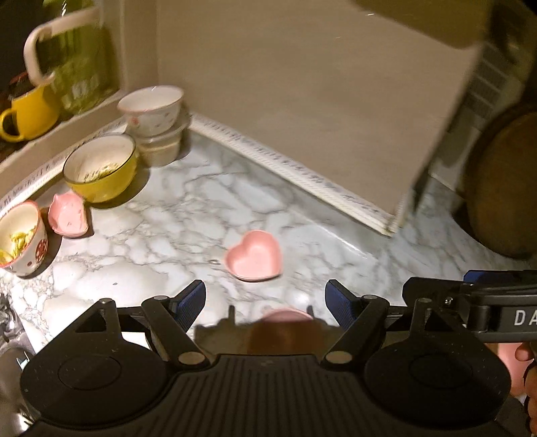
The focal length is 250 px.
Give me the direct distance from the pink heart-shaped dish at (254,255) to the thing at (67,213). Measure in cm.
31.7

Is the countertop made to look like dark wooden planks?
No, it has a pale marble pattern.

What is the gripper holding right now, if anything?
It doesn't seem to be holding anything, though a pinkish dish sits just beyond its black fingers.

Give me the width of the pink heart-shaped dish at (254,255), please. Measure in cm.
7.6

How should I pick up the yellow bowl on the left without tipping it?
Grip it gently by the rim and keep it level as you lift.

